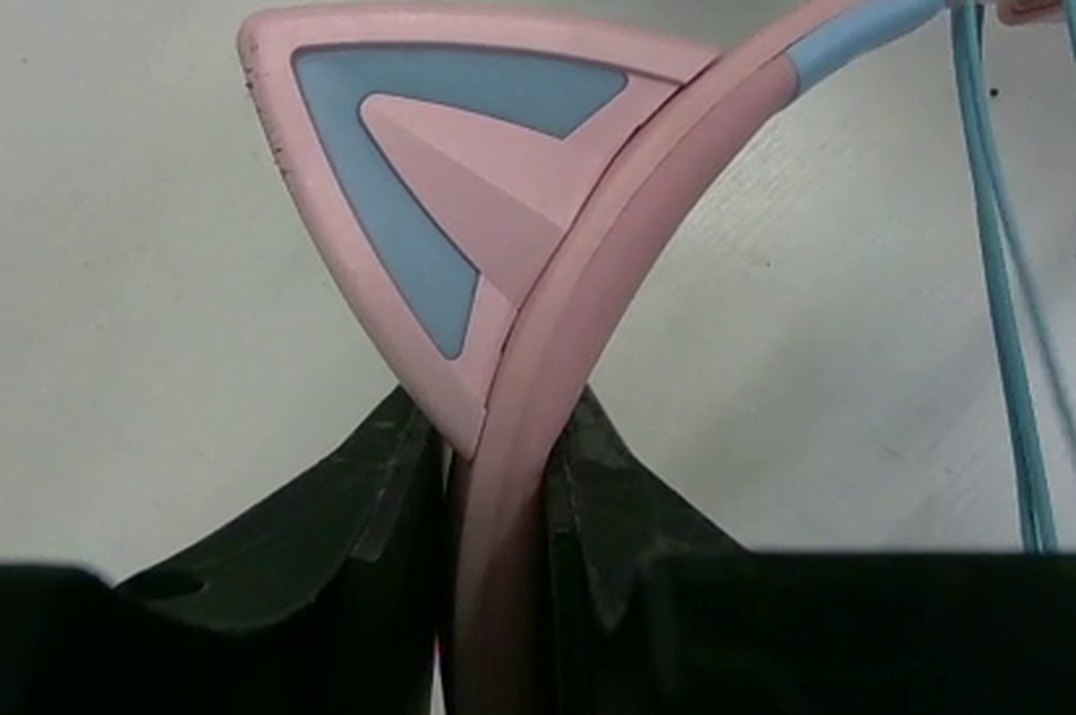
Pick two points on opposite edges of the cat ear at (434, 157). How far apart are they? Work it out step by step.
Actual size ~ 4.1 cm
Opposite edges: (240, 38), (562, 236)
Size in pixels = sqrt((562 - 240)**2 + (236 - 38)**2) = 378 px
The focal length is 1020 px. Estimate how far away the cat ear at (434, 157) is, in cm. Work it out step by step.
Distance = focal length * actual size / size in pixels = 1020 * 4.1 / 378 = 11.1 cm
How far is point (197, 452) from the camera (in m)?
0.351
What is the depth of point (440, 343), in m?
0.108
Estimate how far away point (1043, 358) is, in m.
0.346
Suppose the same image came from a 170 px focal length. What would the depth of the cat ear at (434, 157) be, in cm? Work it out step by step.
Distance = focal length * actual size / size in pixels = 170 * 4.1 / 378 = 1.8 cm
